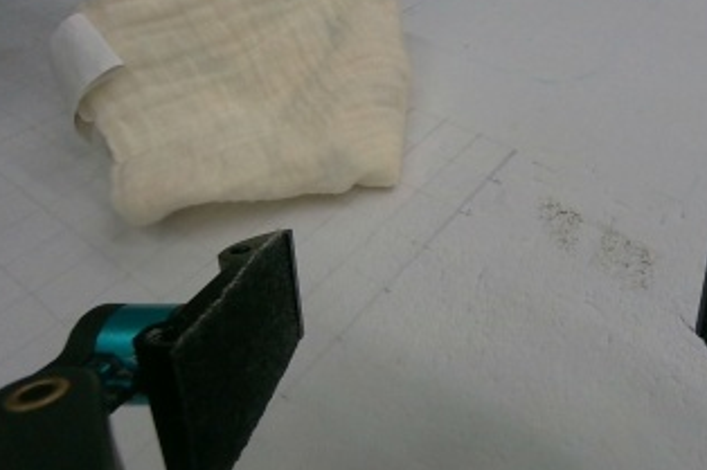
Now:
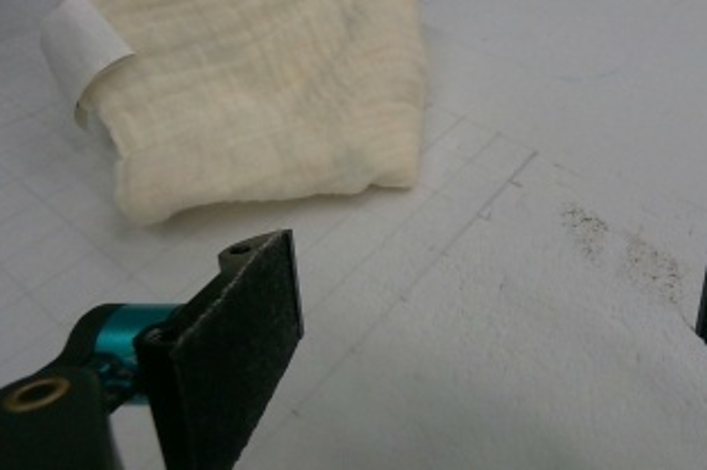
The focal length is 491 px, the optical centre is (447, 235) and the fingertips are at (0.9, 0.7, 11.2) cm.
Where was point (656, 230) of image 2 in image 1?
[629, 221]
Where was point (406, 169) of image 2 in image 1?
[389, 169]
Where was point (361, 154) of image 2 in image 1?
[345, 155]
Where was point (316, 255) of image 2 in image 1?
[304, 251]
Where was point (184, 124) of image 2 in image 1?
[177, 130]
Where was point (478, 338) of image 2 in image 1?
[458, 324]
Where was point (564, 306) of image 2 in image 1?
[539, 293]
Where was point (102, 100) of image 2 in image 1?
[99, 110]
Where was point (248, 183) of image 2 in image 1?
[238, 184]
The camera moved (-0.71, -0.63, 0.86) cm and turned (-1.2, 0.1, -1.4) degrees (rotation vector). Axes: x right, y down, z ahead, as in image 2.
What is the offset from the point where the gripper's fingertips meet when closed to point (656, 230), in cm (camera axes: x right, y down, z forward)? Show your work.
Match in image 1: (629, 221)
Lens distortion: small
Corrected for the turn = (629, 221) rotated by (1.2, -0.1, 1.4) degrees = (629, 215)
Shift in x = 629 - 656 = -27 px
Pixels from centre = 629 - 447 = 182 px
Depth = (focal length · move right - pixels from centre · move ahead) / shift = (491 · (-0.71) - 182 · 0.86) / (-27) = (-348.61 - 156.52) / (-27) = -505.13 / (-27) = 18.7 cm
Right of the camera = (x - centre x) · depth / focal length = (656 - 447) · 18.7 / 491 = 8.0 cm
Down from the camera = (y - centre y) · depth / focal length = (230 - 235) · 18.7 / 491 = -0.2 cm
From the fingertips = (right, down, depth) - fingertips = (8.0, -0.2, 18.7) - (0.9, 0.7, 11.2) = (7.1, -0.9, 7.5) cm
Would the fingertips close on that exact spot? no
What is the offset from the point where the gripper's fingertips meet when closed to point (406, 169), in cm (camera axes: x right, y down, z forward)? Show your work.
Match in image 1: (389, 169)
Lens distortion: small
Corrected for the turn = (389, 169) rotated by (1.2, -0.1, 1.4) degrees = (390, 157)
Shift in x = 390 - 406 = -16 px
Pixels from centre = 390 - 447 = -57 px
Depth = (focal length · move right - pixels from centre · move ahead) / shift = (491 · (-0.71) - (-57) · 0.86) / (-16) = (-348.61 - (-49.02)) / (-16) = -299.59 / (-16) = 18.7 cm
Right of the camera = (x - centre x) · depth / focal length = (406 - 447) · 18.7 / 491 = -1.6 cm
Down from the camera = (y - centre y) · depth / focal length = (169 - 235) · 18.7 / 491 = -2.5 cm
From the fingertips = (right, down, depth) - fingertips = (-1.6, -2.5, 18.7) - (0.9, 0.7, 11.2) = (-2.5, -3.2, 7.5) cm
Would the fingertips close on that exact spot? no
